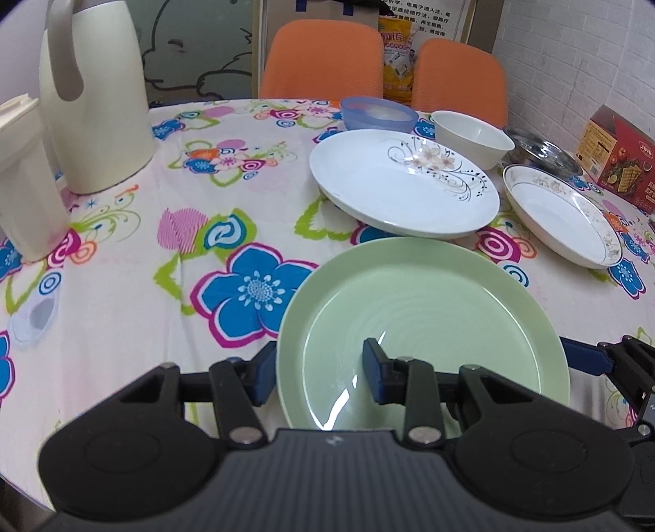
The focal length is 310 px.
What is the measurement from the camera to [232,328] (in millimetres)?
176

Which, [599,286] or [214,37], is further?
[214,37]

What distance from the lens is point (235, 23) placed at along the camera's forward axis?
3.270 ft

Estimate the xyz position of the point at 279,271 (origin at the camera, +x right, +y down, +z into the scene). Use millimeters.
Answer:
(-41, -1, 211)

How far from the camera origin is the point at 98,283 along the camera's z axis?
0.596 feet

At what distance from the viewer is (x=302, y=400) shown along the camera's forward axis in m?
0.136

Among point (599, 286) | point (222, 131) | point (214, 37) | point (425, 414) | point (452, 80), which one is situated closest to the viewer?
point (425, 414)

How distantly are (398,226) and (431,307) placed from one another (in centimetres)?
5.8

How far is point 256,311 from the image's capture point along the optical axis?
18.7cm

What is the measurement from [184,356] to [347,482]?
0.145 metres

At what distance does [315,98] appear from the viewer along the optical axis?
0.819 meters

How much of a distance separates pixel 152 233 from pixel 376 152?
0.795 feet

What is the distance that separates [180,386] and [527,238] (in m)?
0.321

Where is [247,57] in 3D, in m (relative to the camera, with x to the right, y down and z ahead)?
(-0.433, -1.022, 1.143)

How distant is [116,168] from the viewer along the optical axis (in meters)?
0.259

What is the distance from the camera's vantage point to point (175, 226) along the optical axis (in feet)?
0.755

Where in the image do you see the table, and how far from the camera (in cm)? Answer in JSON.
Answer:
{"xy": [135, 287], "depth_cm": 18.5}

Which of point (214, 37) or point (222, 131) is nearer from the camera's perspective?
point (222, 131)
